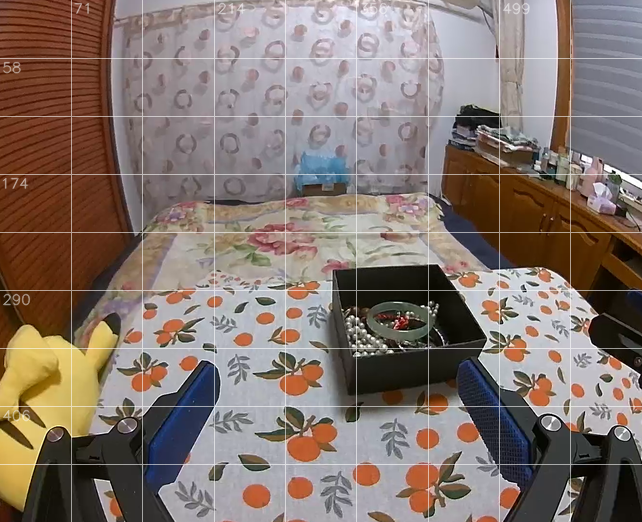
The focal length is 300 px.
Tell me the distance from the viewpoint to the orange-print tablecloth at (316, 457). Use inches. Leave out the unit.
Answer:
7.8
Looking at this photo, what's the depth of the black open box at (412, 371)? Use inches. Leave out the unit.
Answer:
9.4
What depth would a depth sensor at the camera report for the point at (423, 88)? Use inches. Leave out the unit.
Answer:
71.2
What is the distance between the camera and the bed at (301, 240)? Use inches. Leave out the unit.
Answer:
44.4
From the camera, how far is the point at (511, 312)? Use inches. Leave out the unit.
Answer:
13.3
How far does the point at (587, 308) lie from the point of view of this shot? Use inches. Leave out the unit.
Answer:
13.0
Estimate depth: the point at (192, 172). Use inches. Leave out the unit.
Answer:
75.9
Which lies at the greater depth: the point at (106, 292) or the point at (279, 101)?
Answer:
point at (279, 101)
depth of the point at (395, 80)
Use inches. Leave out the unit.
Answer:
70.1
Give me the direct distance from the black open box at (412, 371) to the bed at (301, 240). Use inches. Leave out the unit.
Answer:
36.2
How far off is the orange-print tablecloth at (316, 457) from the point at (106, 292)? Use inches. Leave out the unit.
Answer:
32.5
